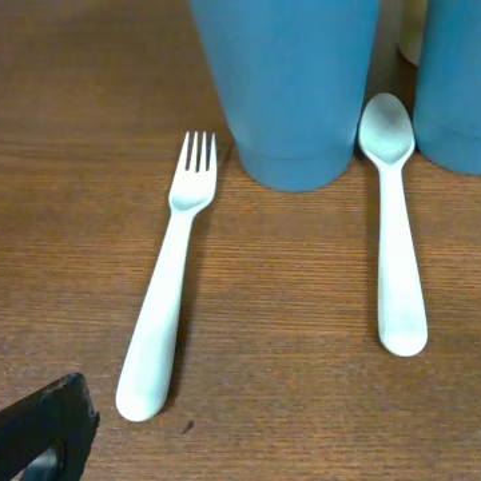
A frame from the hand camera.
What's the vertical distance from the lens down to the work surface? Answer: It's 19.8 centimetres up.
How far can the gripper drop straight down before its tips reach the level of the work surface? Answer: I'd estimate 9.9 centimetres.
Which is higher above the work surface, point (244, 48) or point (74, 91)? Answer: Point (244, 48) is higher.
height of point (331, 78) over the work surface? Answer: Its height is 7.4 centimetres.
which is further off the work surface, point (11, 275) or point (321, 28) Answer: It's point (321, 28).
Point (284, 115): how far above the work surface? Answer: Its height is 5.8 centimetres.
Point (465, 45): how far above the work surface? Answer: Its height is 7.8 centimetres.
